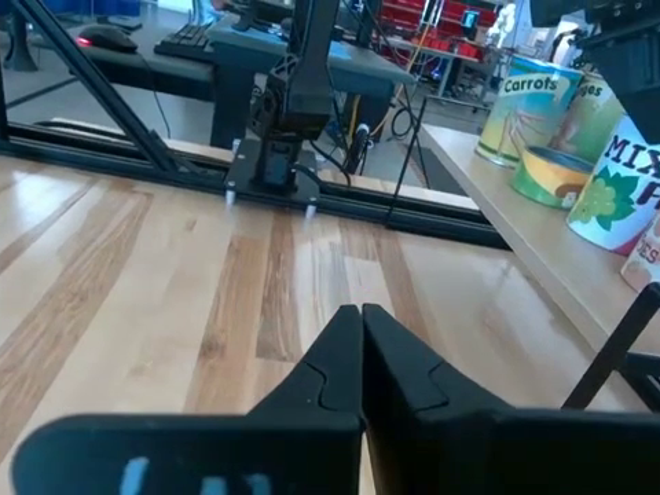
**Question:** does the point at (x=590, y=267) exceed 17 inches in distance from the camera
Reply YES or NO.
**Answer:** NO

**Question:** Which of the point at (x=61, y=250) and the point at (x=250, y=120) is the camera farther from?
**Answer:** The point at (x=250, y=120)

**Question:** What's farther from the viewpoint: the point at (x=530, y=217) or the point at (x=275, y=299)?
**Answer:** The point at (x=275, y=299)

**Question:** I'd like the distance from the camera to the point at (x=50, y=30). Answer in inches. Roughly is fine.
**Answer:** ~19 inches

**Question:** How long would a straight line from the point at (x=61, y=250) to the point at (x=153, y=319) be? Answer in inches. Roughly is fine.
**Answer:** ~5 inches

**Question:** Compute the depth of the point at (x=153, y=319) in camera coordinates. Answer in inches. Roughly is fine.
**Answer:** ~14 inches

